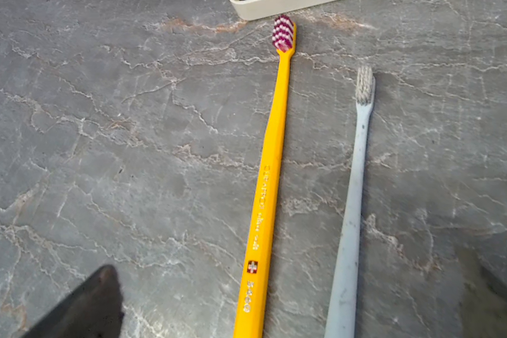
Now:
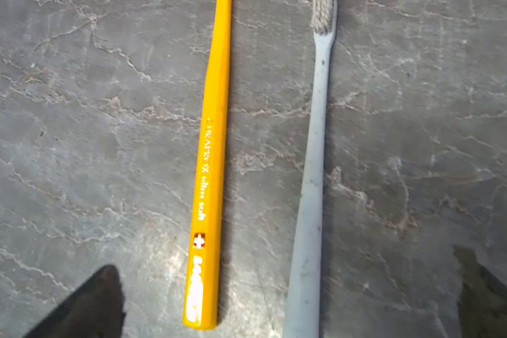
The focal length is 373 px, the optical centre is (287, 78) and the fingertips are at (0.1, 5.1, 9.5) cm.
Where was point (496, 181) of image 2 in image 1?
out of view
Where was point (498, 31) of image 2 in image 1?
[506, 111]
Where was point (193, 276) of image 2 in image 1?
[244, 301]
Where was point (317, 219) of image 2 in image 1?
[354, 255]
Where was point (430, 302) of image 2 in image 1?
out of view
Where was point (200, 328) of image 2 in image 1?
out of view
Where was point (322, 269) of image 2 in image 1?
[358, 301]
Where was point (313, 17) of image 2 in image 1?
[356, 91]
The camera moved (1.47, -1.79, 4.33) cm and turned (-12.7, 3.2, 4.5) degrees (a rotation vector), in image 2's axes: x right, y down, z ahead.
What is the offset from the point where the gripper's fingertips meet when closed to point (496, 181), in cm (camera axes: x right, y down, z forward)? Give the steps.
Same point in image 1: out of view, so can't triangulate
Depth ~ 14.4 cm
Right of the camera ~ 8.1 cm
Down from the camera ~ 3.7 cm
Offset = (right, down, depth) - fingertips = (8.1, 3.7, 14.4) - (0.1, 5.1, 9.5) = (8.0, -1.4, 4.9) cm
Between the fingers? no
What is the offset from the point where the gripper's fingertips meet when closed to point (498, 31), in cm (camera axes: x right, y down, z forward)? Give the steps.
Same point in image 1: (506, 111)
Lens distortion: small
Without the rotation = (506, 111) rotated by (12.7, -3.2, -4.5) degrees = (479, 12)
Shift in x = 479 - 498 = -19 px
Pixels from centre = 479 - 287 = 192 px
Depth = (focal length * move right - pixels from centre * move ahead) / shift = (373 * 1.47 - 192 * 4.33) / (-19) = (548.31 - 831.36) / (-19) = -283.05 / (-19) = 14.9 cm
Right of the camera ~ 8.4 cm
Down from the camera ~ -1.7 cm
Offset = (right, down, depth) - fingertips = (8.4, -1.7, 14.9) - (0.1, 5.1, 9.5) = (8.3, -6.8, 5.4) cm
Between the fingers? no
